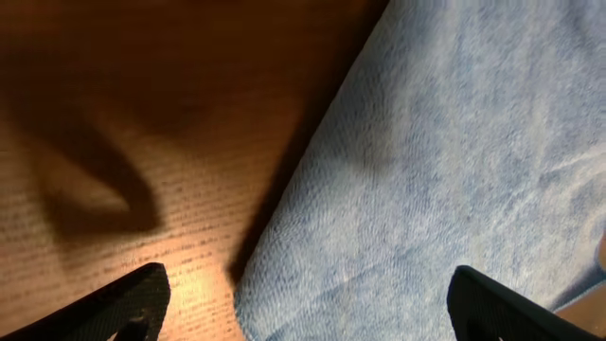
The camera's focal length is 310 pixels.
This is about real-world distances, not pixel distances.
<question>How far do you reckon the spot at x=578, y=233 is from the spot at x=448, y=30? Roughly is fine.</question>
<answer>9 in</answer>
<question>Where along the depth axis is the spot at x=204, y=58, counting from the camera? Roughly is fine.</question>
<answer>4 in</answer>
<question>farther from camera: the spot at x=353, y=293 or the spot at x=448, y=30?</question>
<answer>the spot at x=353, y=293</answer>
